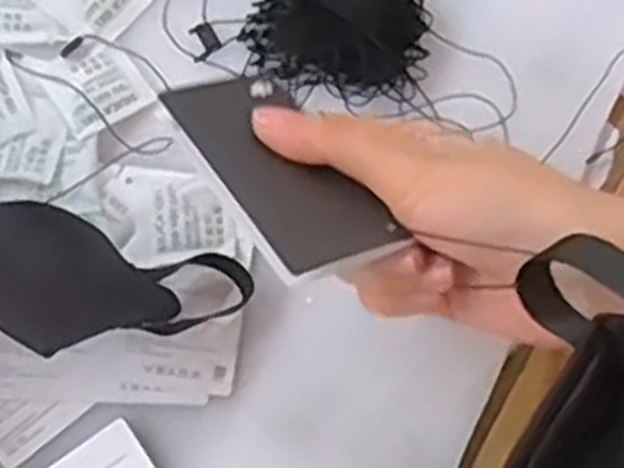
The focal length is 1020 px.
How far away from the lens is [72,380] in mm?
408

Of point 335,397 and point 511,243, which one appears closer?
point 511,243

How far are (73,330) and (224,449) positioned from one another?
0.087 metres

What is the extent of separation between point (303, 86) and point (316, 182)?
110 mm

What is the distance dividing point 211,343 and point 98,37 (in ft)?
0.466

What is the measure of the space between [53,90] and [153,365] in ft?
0.405

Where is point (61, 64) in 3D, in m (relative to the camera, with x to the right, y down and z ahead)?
(-0.107, -0.072, 0.432)

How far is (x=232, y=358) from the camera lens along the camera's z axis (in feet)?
1.342

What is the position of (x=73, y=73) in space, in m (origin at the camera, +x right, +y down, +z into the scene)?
(-0.101, -0.068, 0.430)

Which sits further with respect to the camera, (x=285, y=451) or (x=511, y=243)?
(x=285, y=451)

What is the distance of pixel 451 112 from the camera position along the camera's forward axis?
0.422 m

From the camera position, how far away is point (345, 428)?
40.2 centimetres

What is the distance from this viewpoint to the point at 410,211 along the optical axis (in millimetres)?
325

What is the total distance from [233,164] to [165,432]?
0.423ft

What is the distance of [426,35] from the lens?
429 mm

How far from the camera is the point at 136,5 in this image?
0.442 meters

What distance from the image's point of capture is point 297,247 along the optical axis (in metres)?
0.307

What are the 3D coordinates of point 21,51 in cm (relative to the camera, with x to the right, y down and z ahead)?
(-12.5, -7.8, 43.5)

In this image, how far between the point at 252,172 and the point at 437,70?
13.2 centimetres

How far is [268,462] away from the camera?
1.311 ft
